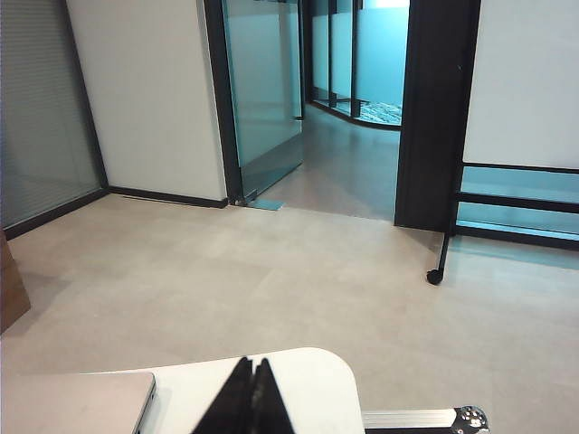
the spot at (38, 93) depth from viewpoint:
2.4 m
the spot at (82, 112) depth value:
2.7 m
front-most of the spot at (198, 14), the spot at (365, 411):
the spot at (365, 411)
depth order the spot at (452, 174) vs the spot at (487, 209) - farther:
the spot at (487, 209)
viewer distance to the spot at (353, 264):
1.9 m
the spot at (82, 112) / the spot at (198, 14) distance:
1.1 m
